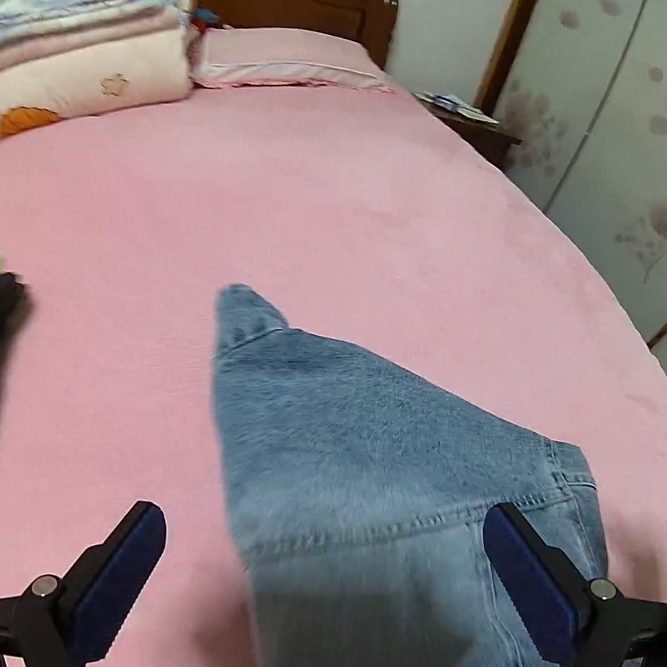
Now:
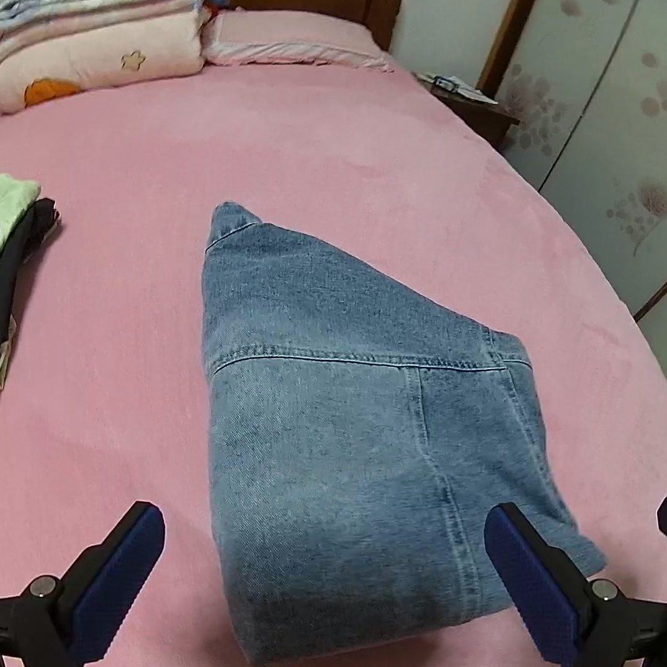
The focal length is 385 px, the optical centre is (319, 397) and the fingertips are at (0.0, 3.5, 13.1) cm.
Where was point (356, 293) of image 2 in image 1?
[412, 424]
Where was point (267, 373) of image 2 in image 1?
[324, 576]
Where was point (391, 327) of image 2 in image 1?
[452, 462]
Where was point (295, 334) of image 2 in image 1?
[349, 504]
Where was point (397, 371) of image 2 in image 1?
[466, 530]
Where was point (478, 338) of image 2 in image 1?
[540, 455]
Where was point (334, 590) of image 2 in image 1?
out of view
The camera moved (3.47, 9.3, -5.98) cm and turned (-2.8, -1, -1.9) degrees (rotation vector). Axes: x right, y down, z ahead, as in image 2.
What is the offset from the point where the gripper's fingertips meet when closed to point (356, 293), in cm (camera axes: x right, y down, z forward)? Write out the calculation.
Match in image 1: (412, 424)
Lens distortion: small
Without the rotation = (412, 424) rotated by (2.8, 1, 1.9) degrees = (418, 408)
Parallax in y = 408 - 293 = 115 px
Pixels from centre = 408 - 397 = 11 px
Depth = (focal length * move down - pixels from centre * move ahead) / parallax = (385 * 9.3 - 11 * (-5.98)) / 115 = (3580.5 - (-65.78)) / 115 = 3646.28 / 115 = 31.7 cm
Right of the camera ≈ 3.1 cm
Down from the camera ≈ -8.8 cm
From the fingertips = (right, down, depth) - fingertips = (3.1, -8.8, 31.7) - (0.0, 3.5, 13.1) = (3.1, -12.3, 18.6) cm
Would the fingertips close on that exact spot? no
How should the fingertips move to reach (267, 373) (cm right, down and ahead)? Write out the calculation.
Match in image 1: (324, 576)
Lens distortion: large, but it mostly cancels out here
Without the rotation = (324, 576) rotated by (2.8, 1, 1.9) degrees = (325, 554)
Parallax in y = 554 - 373 = 181 px
Pixels from centre = 554 - 397 = 157 px
Depth = (focal length * move down - pixels from centre * move ahead) / parallax = (385 * 9.3 - 157 * (-5.98)) / 181 = (3580.5 - (-938.86)) / 181 = 4519.36 / 181 = 25.0 cm
Right of the camera = (x - centre x) * depth / focal length = (267 - 319) * 25.0 / 385 = -3.4 cm
Down from the camera = (y - centre y) * depth / focal length = (373 - 397) * 25.0 / 385 = -1.6 cm
From the fingertips = (right, down, depth) - fingertips = (-3.4, -1.6, 25.0) - (0.0, 3.5, 13.1) = (-3.4, -5.1, 11.9) cm
Would the fingertips close on that exact spot? no
